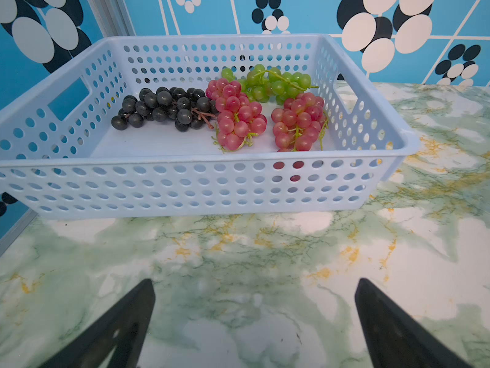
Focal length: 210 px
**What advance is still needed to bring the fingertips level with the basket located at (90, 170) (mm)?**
72 mm.

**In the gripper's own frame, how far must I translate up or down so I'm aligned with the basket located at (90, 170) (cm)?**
Up: 2.2 cm.

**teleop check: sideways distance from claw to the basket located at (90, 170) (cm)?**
Left: 11.6 cm.

